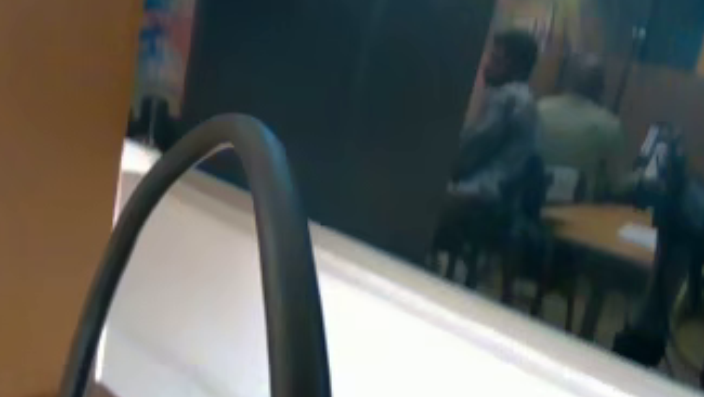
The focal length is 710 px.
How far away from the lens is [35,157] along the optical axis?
3.123 ft

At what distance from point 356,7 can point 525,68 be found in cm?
22.9

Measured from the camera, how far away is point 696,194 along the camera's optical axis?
76.0cm

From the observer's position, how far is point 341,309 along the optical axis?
793 millimetres

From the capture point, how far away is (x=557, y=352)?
0.654 metres

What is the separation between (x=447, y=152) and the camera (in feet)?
2.740

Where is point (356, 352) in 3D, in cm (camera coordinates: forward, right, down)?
(78.1, 0.4, 17.0)

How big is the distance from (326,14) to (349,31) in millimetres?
50

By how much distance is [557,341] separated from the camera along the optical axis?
2.198 ft

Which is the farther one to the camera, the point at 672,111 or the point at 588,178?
the point at 588,178

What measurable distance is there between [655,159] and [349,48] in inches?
15.48

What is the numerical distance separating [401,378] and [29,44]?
2.088ft

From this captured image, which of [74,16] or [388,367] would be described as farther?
[74,16]

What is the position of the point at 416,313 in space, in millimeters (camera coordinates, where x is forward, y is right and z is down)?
(730, 66, 118)

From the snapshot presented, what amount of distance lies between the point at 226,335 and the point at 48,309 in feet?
1.022

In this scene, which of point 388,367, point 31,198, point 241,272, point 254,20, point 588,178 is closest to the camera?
point 388,367

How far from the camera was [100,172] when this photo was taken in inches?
40.88

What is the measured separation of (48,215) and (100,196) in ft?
0.278

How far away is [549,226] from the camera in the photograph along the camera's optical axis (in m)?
0.855

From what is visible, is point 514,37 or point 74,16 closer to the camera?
point 514,37

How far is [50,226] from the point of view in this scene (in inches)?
39.42

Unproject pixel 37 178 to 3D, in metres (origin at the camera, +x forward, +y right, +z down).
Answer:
(0.964, -0.442, -0.027)

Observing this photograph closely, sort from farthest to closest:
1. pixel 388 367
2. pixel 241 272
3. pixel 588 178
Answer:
pixel 241 272 → pixel 588 178 → pixel 388 367
